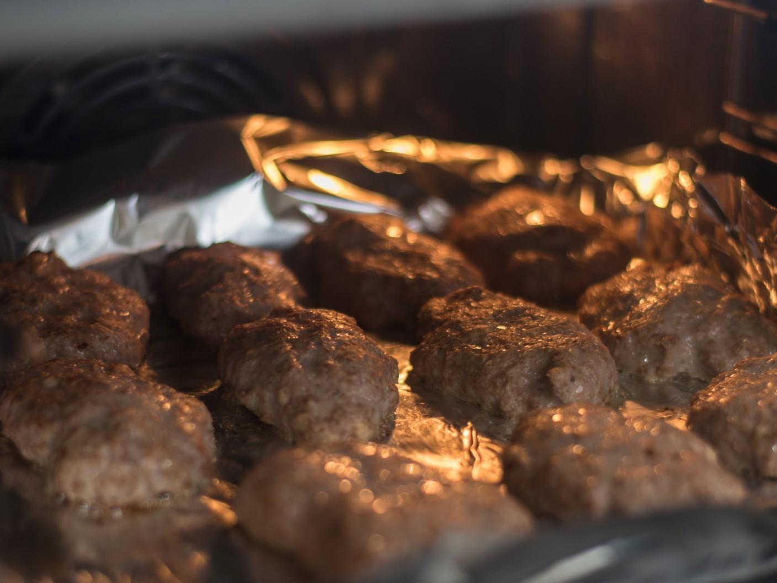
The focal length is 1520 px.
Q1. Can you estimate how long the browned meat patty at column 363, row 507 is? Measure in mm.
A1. 90 millimeters.

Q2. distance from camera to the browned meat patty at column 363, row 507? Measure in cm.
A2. 45.8 centimeters.

